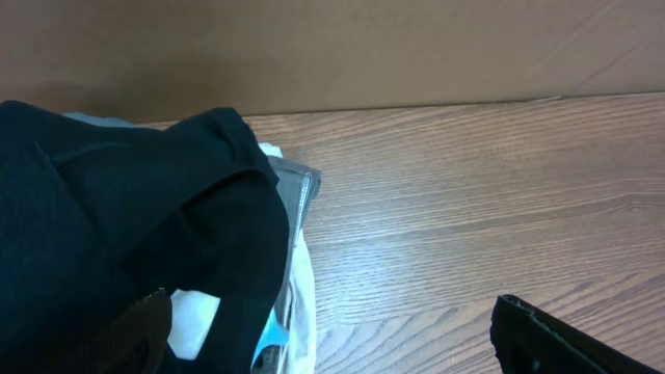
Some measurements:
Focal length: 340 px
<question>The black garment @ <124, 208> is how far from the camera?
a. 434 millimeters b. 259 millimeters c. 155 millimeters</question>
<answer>c. 155 millimeters</answer>
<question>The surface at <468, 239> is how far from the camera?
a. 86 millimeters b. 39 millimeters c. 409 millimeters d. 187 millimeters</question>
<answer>c. 409 millimeters</answer>
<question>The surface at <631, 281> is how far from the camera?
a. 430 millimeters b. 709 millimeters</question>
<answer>a. 430 millimeters</answer>
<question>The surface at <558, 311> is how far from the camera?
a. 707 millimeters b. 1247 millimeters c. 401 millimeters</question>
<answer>c. 401 millimeters</answer>
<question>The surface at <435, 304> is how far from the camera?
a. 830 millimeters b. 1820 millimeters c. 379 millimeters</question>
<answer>c. 379 millimeters</answer>
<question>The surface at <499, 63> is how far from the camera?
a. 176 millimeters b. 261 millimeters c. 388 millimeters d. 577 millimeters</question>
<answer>c. 388 millimeters</answer>
